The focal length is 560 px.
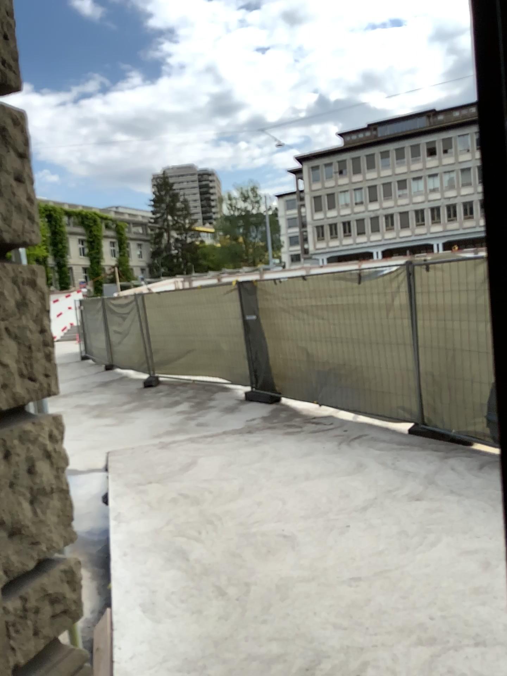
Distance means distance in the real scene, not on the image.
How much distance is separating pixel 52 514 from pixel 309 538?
2.05 m

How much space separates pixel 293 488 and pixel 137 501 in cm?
130

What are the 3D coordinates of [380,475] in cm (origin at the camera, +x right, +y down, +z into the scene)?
(105, 117, 466)

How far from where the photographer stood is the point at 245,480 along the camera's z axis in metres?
4.81

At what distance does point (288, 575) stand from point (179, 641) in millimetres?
755

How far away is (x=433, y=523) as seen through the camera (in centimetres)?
356

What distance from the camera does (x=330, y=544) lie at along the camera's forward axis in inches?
133

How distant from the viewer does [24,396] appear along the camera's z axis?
1.76 meters

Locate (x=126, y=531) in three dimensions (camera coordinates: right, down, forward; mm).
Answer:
(-912, 1390, 3979)

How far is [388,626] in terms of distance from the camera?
2.44 metres

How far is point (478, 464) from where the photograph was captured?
4.79 m

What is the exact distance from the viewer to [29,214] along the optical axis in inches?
69.0

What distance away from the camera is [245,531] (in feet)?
12.2

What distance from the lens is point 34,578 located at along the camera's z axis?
1771mm

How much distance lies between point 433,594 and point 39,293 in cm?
225

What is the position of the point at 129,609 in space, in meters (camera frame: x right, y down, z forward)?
(-0.62, 1.37, 2.78)

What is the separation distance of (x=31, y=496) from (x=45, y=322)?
555 millimetres
